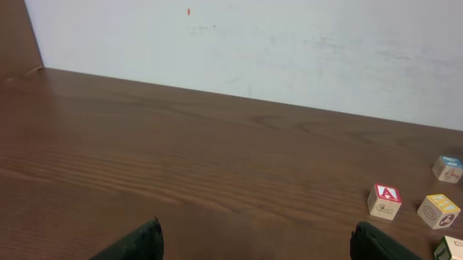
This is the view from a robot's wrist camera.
Operator: Relative to my gripper, is the block @ column 458, row 259 on the left or the right?
Robot: right
Operator: Looking at the wrist feed, should the fingers be moved up or down to point at the block @ column 458, row 259?
Robot: down
Operator: By how much should the gripper move forward to bring its tips level with the block @ column 458, row 259?
Robot: about 11.4 cm
